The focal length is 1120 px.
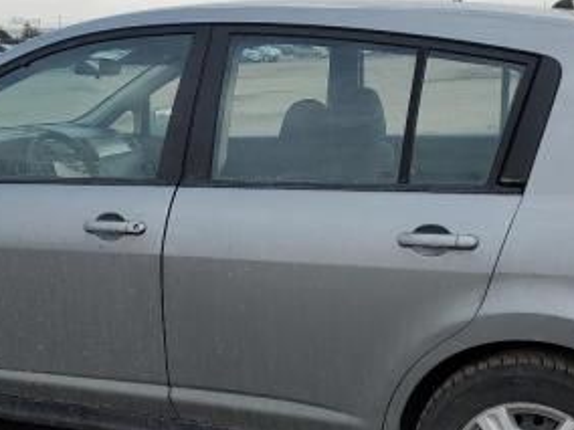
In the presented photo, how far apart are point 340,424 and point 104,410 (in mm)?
924

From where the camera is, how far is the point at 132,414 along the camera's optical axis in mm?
3939

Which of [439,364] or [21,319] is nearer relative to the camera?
[439,364]

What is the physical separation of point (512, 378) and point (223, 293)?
973 mm

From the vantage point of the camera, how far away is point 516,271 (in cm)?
326

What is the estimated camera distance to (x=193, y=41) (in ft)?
12.9

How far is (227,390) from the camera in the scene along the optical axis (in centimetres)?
374

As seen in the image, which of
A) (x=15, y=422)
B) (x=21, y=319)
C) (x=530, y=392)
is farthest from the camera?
(x=15, y=422)

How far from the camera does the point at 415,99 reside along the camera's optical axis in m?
3.56

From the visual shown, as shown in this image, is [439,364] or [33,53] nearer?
[439,364]

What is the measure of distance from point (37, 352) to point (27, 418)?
11.8 inches

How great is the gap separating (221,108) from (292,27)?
36cm

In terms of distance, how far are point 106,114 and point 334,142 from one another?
37.3 inches

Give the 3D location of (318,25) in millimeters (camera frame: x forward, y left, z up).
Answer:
(3761, -103, 624)

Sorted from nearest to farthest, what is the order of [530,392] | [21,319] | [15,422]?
[530,392] < [21,319] < [15,422]

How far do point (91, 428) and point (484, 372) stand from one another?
59.7 inches

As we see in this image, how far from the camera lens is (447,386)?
3415 millimetres

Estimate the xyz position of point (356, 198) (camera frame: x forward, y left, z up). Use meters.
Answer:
(3.54, -0.22, 0.05)

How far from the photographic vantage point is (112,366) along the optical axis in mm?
3912

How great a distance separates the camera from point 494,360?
3358 mm

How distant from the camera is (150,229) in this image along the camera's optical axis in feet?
12.3

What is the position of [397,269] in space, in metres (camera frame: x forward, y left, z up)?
(3.40, -0.33, -0.17)
